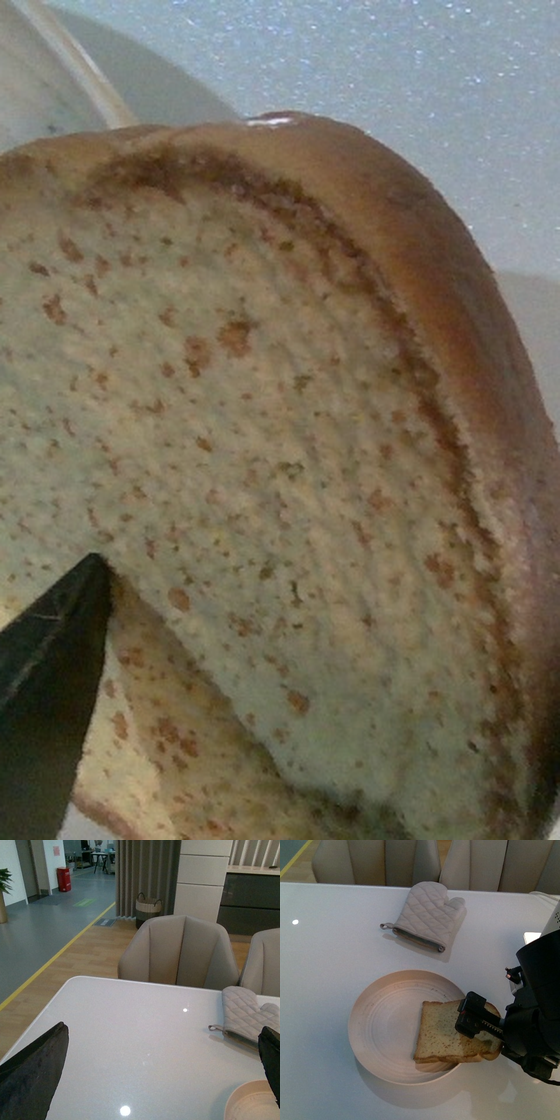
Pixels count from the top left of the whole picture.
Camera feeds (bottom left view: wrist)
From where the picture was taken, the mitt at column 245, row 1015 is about 61.4 centimeters away.
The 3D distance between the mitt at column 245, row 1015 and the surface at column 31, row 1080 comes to 63.0 centimeters.
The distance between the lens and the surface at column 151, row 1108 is 41.6 centimeters.
